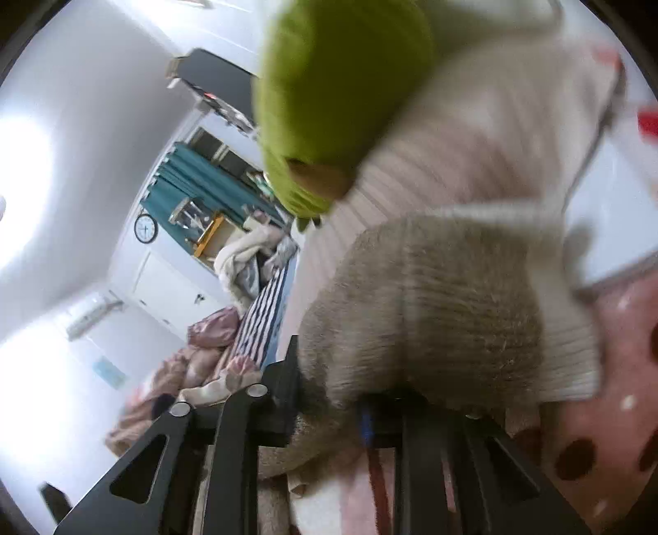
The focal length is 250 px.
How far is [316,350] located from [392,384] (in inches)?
1.18

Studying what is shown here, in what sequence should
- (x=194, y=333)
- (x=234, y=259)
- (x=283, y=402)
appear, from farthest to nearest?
(x=234, y=259), (x=194, y=333), (x=283, y=402)

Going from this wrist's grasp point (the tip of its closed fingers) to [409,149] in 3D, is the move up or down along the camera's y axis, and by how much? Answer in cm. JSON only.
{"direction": "up", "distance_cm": 12.4}

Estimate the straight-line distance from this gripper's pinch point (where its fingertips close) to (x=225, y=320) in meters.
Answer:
1.242

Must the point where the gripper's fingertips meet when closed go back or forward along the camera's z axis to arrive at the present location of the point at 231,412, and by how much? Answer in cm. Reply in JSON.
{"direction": "back", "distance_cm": 6.3}

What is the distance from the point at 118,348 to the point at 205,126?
312.1 cm

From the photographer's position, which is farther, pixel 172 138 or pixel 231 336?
pixel 172 138

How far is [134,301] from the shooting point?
3216mm

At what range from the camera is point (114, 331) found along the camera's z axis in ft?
8.284

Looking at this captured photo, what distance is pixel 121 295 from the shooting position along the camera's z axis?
3060 millimetres

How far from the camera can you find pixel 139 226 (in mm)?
2905

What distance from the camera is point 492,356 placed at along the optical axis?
6.3cm

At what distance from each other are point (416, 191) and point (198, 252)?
3184 mm

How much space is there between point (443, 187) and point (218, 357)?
1.300m

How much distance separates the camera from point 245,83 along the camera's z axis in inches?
47.43

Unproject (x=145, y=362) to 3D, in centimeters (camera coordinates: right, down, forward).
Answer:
(-234.7, 108.9, 261.4)

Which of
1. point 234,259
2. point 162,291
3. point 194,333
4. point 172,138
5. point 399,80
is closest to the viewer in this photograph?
point 399,80

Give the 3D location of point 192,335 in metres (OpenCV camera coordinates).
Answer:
(-0.672, 0.288, 1.162)

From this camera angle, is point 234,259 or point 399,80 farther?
point 234,259

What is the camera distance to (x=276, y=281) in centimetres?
119.7

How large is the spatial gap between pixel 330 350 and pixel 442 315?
0.130 feet

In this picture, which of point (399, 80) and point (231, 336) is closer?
point (399, 80)

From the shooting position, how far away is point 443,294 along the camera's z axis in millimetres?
69

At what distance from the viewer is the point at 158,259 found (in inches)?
121.41

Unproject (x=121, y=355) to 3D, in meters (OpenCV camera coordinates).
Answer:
(-2.574, 0.962, 2.359)

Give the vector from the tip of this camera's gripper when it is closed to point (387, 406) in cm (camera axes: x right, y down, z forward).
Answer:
(1.9, 0.4, -5.8)

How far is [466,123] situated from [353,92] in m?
0.085
